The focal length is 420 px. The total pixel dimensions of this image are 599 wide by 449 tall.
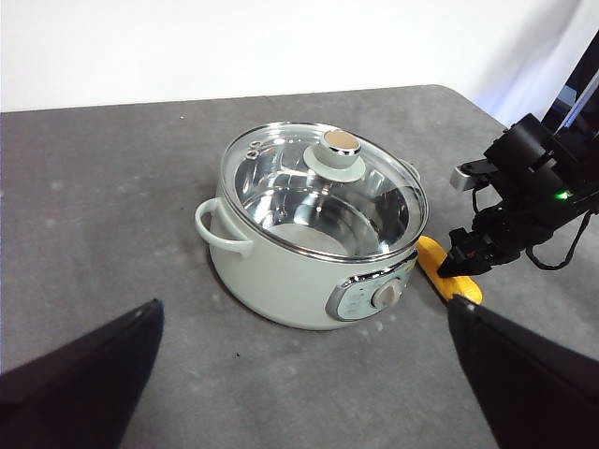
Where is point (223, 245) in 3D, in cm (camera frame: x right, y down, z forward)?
(-7.9, 1.9, 40.4)

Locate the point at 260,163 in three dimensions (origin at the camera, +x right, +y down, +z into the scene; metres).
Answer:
(-0.055, -0.075, 0.509)

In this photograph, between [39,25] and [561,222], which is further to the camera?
[39,25]

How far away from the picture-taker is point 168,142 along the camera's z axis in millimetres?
698

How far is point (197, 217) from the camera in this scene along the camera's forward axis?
41.7 centimetres

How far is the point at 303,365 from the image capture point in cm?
46.3

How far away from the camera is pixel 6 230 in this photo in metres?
0.505

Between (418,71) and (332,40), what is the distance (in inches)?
12.17

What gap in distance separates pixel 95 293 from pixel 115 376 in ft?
1.357

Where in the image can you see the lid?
[323, 187]

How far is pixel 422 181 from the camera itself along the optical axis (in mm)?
778

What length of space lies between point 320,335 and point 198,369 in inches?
5.55

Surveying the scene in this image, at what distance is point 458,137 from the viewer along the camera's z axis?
0.938 m

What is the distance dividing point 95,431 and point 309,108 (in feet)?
2.764

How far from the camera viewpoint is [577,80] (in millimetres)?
1539

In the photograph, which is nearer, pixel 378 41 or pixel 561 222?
pixel 561 222

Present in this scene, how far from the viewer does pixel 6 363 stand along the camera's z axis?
1.301ft

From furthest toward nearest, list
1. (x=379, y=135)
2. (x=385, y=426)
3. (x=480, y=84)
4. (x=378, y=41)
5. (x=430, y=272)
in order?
(x=480, y=84) > (x=378, y=41) > (x=379, y=135) > (x=430, y=272) > (x=385, y=426)
